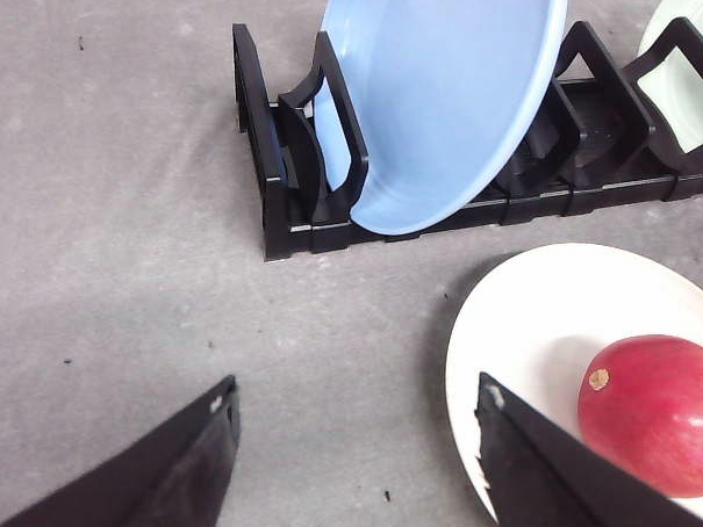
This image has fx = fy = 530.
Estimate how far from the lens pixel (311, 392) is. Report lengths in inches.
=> 11.6
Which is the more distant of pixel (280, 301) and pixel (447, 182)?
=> pixel (280, 301)
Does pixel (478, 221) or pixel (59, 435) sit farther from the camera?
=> pixel (478, 221)
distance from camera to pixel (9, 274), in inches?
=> 12.0
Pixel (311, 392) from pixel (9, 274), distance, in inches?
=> 7.3
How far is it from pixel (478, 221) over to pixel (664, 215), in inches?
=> 6.0
